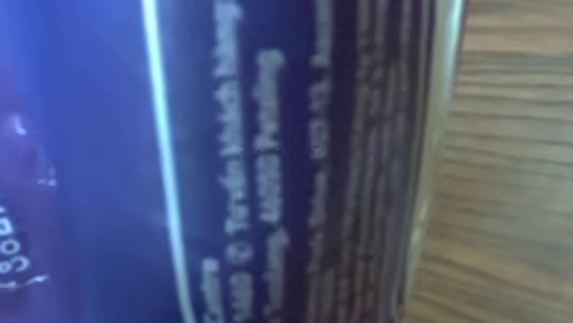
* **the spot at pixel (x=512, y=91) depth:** 14.3 inches
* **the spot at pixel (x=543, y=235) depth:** 13.8 inches
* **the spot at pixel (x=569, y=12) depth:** 14.3 inches
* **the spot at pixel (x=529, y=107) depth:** 14.2 inches
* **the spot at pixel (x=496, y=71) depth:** 14.5 inches
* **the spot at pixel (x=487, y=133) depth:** 14.3 inches
